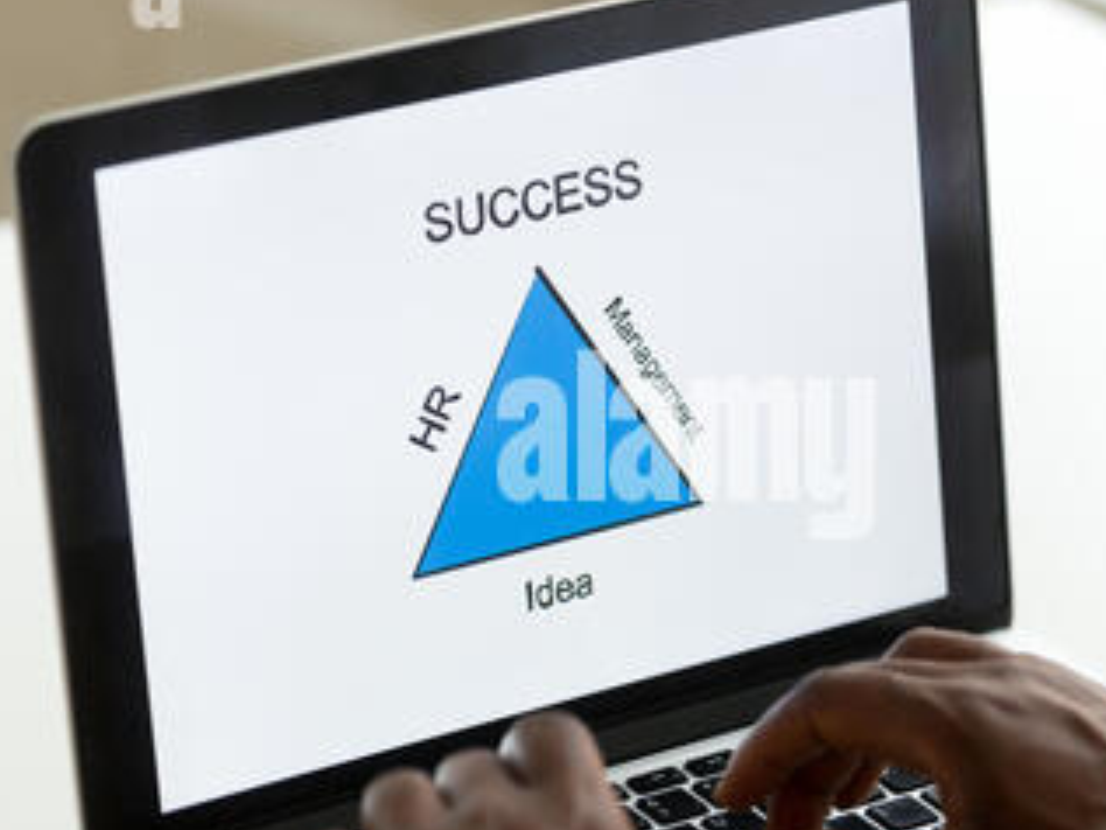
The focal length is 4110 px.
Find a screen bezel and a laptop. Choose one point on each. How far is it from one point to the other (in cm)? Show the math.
Screen bezel: at (418, 82), depth: about 114.0 cm
Laptop: at (509, 418), depth: about 116.6 cm
Offset across the image: about 9.6 cm
Depth offset = 116.6 - 114.0 = 2.6 cm
Distance = sqrt(offset across the image^2 + depth offset^2) = sqrt(9.6^2 + 2.6^2) = 9.9 cm
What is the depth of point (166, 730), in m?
1.133
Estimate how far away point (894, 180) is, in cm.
122.0
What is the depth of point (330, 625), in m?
1.155
